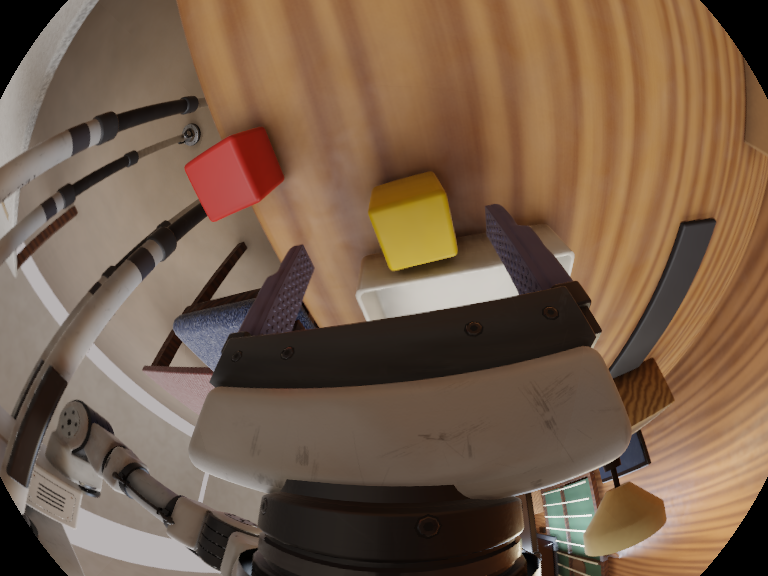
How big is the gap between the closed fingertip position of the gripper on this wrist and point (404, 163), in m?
0.069

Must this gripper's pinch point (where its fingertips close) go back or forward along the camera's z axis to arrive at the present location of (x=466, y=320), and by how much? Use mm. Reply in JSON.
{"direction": "back", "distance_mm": 88}

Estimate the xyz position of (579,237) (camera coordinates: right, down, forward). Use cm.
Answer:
(19.9, -5.1, 20.6)

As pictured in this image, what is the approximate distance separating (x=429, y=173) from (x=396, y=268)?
0.074m

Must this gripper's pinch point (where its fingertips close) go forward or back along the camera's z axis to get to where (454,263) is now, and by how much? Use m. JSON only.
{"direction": "forward", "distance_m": 0.037}

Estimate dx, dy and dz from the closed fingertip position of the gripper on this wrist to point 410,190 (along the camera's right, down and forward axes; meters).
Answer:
(0.011, -0.032, 0.006)

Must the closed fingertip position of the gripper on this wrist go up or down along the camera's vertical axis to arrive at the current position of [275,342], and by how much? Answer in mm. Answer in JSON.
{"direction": "down", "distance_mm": 47}

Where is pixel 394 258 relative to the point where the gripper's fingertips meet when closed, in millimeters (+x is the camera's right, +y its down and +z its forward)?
(1, 10, 23)

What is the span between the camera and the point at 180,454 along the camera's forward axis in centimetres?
425.5

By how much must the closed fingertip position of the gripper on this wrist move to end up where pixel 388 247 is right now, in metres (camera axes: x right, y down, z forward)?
(-0.003, 0.003, 0.018)

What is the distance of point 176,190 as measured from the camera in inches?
34.19

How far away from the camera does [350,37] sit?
0.114 metres

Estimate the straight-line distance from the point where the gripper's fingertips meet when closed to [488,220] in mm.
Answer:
56

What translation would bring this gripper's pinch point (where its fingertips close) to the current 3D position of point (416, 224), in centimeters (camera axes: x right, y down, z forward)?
(1.4, -0.9, 0.6)

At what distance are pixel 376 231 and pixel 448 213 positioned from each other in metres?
0.047

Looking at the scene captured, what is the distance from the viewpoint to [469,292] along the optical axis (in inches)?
9.90

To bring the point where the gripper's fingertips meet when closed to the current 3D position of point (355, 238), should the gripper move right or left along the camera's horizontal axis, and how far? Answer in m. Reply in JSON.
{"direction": "left", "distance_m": 0.030}

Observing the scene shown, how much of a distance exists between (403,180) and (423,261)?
62mm

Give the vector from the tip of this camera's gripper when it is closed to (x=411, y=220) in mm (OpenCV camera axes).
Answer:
(11, -12, 5)

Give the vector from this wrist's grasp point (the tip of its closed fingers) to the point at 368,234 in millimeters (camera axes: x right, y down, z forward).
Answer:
(-19, -16, 68)
